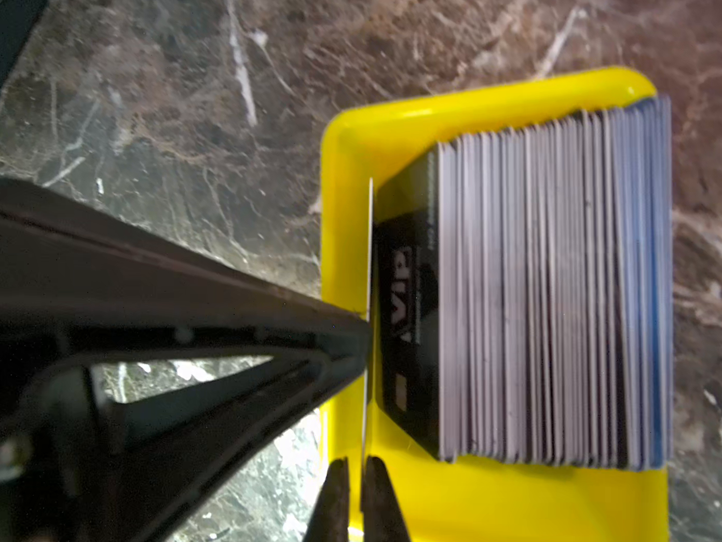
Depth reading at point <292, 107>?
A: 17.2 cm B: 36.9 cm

A

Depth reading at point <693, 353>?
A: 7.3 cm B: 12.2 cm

B

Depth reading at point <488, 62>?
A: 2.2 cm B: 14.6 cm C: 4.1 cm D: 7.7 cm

B

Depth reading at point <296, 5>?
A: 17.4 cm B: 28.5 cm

A

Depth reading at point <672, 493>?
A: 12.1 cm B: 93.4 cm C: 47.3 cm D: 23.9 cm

A

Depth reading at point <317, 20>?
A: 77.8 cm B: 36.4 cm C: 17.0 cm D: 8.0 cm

C

